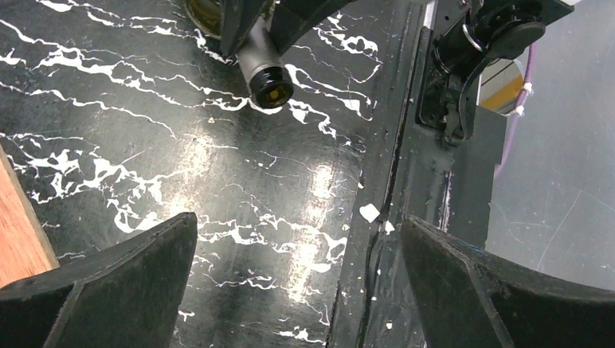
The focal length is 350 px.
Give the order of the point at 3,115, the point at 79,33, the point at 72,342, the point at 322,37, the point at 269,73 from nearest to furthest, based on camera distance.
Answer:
the point at 72,342, the point at 269,73, the point at 3,115, the point at 79,33, the point at 322,37

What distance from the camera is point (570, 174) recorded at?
0.430m

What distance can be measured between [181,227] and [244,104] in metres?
0.244

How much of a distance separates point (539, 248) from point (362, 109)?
0.851ft

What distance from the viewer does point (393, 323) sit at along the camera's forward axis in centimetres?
34.0

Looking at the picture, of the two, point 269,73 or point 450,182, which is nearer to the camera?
point 269,73

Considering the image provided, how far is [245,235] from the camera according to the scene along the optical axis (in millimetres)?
326

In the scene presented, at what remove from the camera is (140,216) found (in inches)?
12.15

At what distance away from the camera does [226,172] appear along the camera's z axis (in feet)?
1.101

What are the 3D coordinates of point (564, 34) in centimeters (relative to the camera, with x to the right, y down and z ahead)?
(35.9, -19.5, 48.3)

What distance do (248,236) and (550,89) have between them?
0.430 metres

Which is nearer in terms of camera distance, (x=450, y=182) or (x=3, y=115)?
(x=3, y=115)

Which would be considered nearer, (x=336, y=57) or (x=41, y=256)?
(x=41, y=256)

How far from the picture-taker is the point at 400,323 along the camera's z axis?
34.1 centimetres

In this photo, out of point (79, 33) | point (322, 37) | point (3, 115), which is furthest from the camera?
point (322, 37)

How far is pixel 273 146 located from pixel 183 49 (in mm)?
137

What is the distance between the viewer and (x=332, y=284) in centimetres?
33.4

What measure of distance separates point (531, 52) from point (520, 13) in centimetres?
19.4

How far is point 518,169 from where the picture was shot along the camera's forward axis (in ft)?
1.353

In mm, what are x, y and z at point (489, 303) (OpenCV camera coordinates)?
(43, 30, 80)

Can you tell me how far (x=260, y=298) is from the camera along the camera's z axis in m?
0.316

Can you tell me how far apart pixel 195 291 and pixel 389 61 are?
327 millimetres

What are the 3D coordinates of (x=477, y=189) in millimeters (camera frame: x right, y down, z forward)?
(194, 17, 393)
